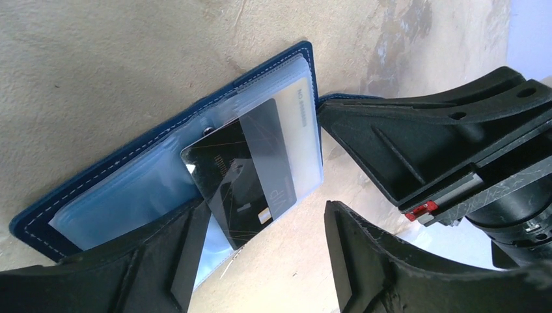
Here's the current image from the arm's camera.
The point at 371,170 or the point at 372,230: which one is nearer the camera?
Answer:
the point at 372,230
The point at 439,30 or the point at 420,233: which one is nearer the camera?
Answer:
the point at 439,30
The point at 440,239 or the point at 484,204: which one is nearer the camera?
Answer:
the point at 484,204
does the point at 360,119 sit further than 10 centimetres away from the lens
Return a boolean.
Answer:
true
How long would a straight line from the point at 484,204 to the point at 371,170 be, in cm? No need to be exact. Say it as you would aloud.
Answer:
seven centimetres
